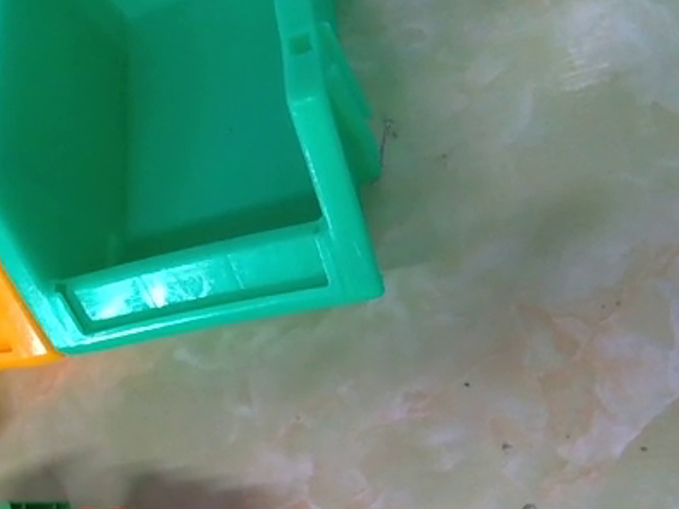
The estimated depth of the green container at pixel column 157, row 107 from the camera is 29.5 centimetres.
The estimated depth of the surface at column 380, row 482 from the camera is 21.5 centimetres.
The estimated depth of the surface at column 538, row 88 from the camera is 24.3 centimetres.
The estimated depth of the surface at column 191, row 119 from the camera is 28.7 centimetres.
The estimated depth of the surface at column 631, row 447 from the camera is 19.6 centimetres.
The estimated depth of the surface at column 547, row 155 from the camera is 23.4 centimetres.
